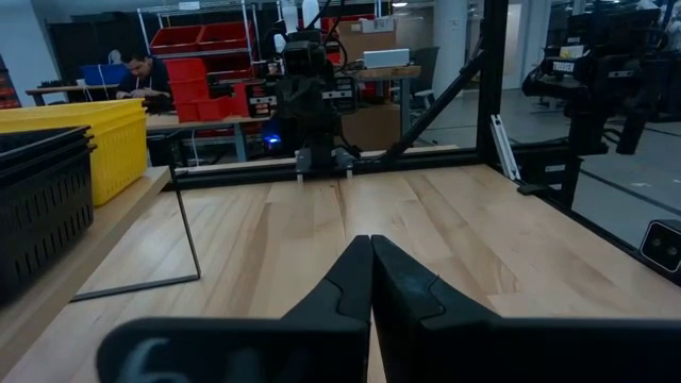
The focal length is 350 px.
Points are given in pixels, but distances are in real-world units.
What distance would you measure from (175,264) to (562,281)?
0.47 meters

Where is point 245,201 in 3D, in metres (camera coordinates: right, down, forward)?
(-0.185, 0.012, 0.655)

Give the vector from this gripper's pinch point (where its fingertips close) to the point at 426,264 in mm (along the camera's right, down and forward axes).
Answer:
(93, 66, 315)

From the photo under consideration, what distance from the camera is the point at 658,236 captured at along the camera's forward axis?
37.2cm

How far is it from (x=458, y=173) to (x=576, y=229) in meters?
0.28

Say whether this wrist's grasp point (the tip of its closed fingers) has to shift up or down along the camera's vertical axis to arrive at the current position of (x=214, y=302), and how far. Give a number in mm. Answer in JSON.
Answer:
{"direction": "down", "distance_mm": 100}

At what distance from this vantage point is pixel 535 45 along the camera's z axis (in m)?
4.75

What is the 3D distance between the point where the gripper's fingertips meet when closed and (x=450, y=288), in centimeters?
4.1

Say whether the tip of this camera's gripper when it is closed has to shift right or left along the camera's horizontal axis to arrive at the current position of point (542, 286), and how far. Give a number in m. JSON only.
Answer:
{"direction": "right", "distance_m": 0.207}

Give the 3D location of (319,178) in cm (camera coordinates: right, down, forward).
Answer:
(-5.0, -3.7, 75.8)

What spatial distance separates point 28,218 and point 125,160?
148mm

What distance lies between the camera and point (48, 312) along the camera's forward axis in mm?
161

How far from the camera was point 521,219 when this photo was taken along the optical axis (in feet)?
1.71

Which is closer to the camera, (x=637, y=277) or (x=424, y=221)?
(x=637, y=277)

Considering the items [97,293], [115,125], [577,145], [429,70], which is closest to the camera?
[115,125]

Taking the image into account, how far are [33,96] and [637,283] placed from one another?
589.3cm

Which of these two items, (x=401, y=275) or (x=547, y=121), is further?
(x=547, y=121)

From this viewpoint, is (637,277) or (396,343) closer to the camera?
(396,343)

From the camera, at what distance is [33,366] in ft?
1.03

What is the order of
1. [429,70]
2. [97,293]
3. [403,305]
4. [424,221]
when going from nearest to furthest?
[403,305]
[97,293]
[424,221]
[429,70]

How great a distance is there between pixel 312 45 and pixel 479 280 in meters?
0.42

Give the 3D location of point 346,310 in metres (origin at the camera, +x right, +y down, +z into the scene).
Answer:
(0.001, 0.020, 0.061)

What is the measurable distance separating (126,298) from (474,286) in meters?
0.40

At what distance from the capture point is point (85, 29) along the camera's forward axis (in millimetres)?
4409

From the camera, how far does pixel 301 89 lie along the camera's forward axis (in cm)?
52.7

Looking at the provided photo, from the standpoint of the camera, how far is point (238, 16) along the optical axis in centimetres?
469.6

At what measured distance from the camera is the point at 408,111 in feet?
9.38
